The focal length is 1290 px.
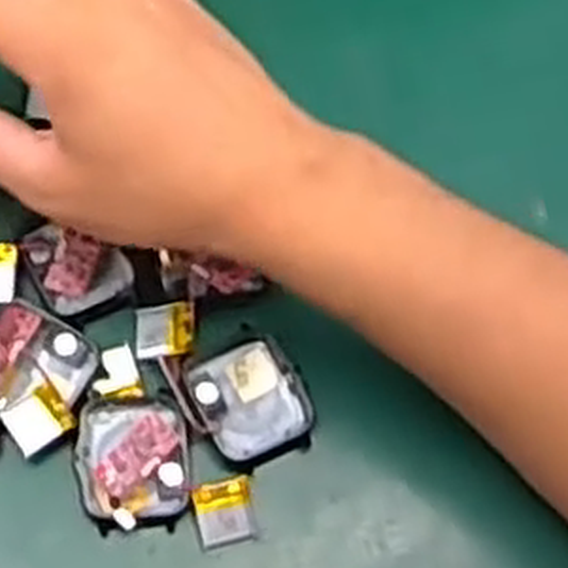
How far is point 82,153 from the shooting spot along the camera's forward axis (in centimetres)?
37.8

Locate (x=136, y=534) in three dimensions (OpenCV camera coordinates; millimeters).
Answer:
(-50, 85, 433)

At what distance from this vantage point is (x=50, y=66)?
368 millimetres

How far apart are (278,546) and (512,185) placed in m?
0.167

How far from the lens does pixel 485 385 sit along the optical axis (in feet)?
1.299

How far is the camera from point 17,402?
0.430 metres

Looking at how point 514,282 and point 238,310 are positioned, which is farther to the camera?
point 238,310

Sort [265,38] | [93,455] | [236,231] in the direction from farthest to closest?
1. [265,38]
2. [93,455]
3. [236,231]

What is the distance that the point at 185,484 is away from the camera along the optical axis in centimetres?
43.4

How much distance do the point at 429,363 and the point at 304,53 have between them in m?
0.168

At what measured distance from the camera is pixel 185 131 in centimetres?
37.7

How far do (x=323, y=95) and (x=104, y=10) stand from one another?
0.502 ft

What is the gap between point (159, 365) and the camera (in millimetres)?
446

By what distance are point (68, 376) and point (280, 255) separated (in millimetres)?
100

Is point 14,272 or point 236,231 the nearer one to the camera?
point 236,231

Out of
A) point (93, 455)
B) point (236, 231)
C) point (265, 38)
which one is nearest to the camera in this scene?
point (236, 231)

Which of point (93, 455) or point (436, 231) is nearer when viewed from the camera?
point (436, 231)

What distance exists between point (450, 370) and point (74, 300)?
13.7 centimetres

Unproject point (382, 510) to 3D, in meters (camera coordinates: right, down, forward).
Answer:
(0.033, 0.078, 0.444)

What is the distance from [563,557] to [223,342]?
136 millimetres

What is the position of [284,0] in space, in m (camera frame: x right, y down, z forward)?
(0.000, -0.113, 0.520)

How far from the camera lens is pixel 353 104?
1.668ft

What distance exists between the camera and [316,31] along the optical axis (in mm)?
519
